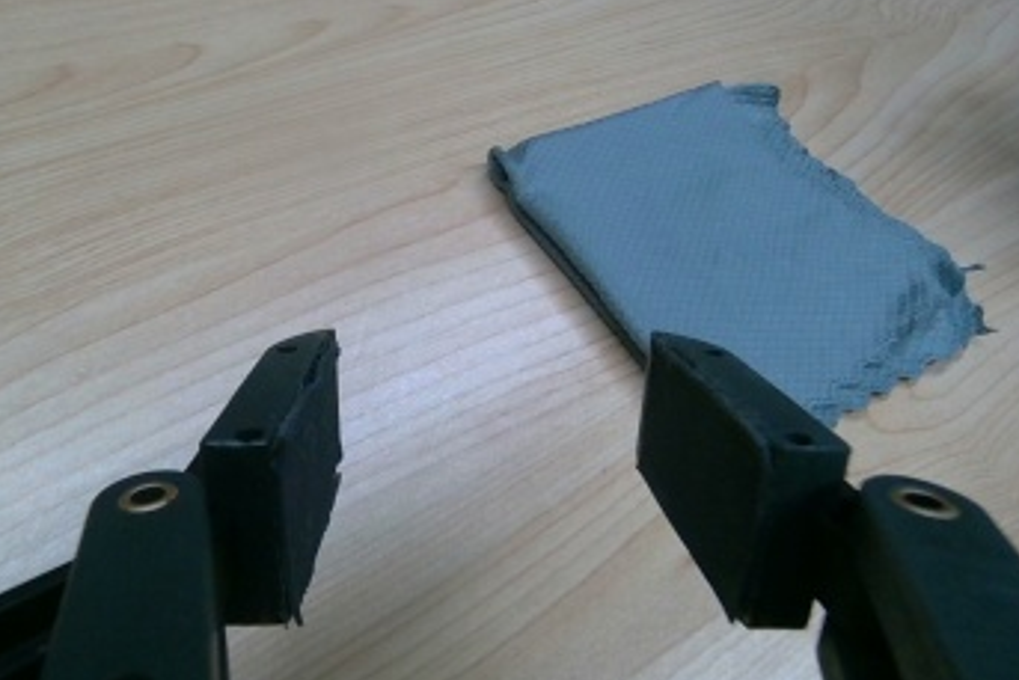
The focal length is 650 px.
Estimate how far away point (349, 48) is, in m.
0.239
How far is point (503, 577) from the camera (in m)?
0.142
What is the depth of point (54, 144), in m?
0.190
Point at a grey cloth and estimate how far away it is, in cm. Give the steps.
Position in the image: (717, 242)
Endpoints: (628, 113), (870, 394)
Span in pixels = √((870 - 628)² + (394 - 113)²) = 371 px
Real span ≈ 12.1 cm
Distance from the camera = focal length · real span / span in pixels = 650 · 12.1 / 371 = 21.2 cm
